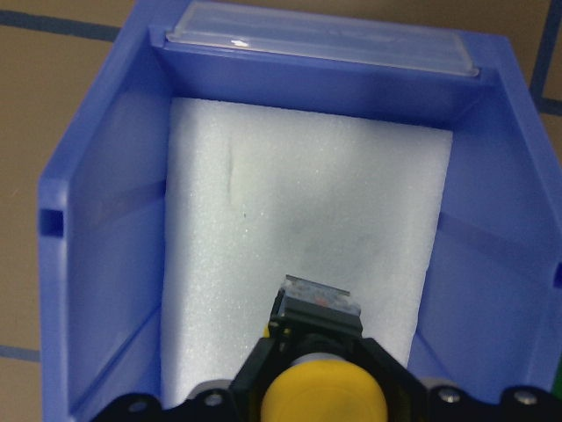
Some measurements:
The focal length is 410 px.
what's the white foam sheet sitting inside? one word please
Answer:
bin
Tell me the distance from the camera to the point located at (322, 394). Tell me briefly.
Answer:
Estimated at 115 mm.
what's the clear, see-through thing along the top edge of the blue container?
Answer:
a clear plastic strip, maybe a label cover
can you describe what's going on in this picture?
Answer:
a black gripper with a yellow round part reaches over an open blue plastic bin. the bin has a flat white foam sheet in the bottom and a clear plastic strip along its top edge. it's sitting on a brownish surface with dark lines on it.
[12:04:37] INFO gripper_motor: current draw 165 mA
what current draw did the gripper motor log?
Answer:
the gripper motor logged a current draw of 165 mA.
